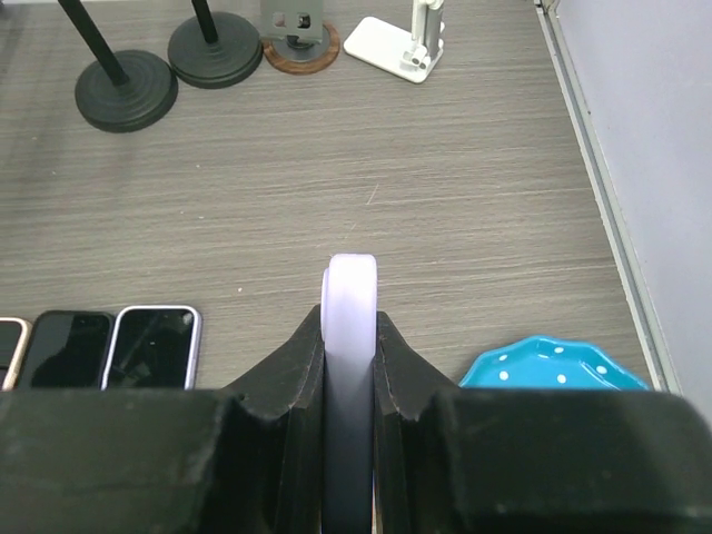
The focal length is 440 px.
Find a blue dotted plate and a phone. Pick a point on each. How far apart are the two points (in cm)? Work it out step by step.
Blue dotted plate: at (542, 362), depth ≈ 38.1 cm
Phone: at (157, 338), depth ≈ 38.4 cm
Difference in the image plane ≈ 34.0 cm
Depth difference = 38.4 − 38.1 = 0.3 cm
Distance = √(difference in the image plane² + depth difference²) = √(34.0² + 0.3²) = 34.0 cm
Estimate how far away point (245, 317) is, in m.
0.40
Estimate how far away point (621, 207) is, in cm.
48.3
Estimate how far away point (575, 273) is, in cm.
42.5
